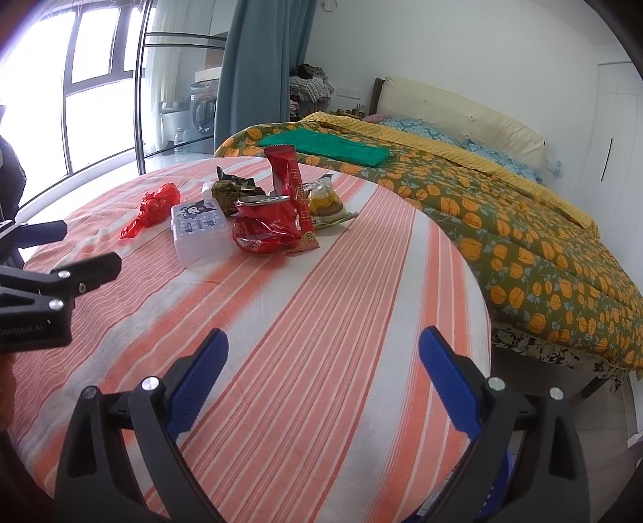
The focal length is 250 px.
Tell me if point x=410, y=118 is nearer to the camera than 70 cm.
No

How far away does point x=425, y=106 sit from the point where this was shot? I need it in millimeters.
1719 mm

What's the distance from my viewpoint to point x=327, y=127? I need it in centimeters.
103.7 cm

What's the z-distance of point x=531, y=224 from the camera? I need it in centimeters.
50.5 cm

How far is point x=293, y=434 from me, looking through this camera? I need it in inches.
4.8 in

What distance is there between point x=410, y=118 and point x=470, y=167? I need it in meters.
1.205 m

